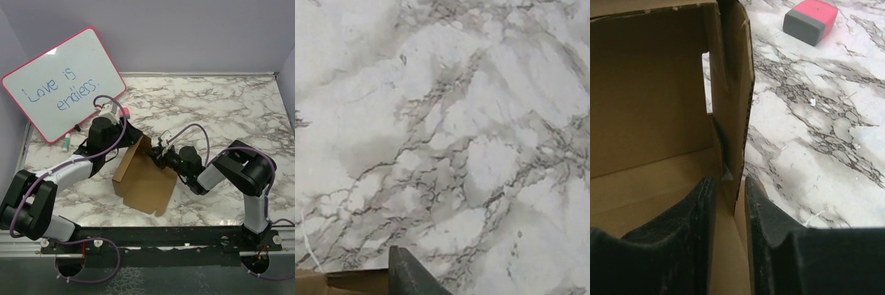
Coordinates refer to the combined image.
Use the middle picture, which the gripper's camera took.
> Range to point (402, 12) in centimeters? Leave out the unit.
38.8
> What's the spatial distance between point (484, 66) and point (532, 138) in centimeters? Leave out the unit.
7.8
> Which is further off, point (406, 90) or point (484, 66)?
point (484, 66)
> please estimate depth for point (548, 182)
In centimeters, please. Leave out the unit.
48.0
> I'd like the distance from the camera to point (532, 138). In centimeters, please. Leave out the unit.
47.7
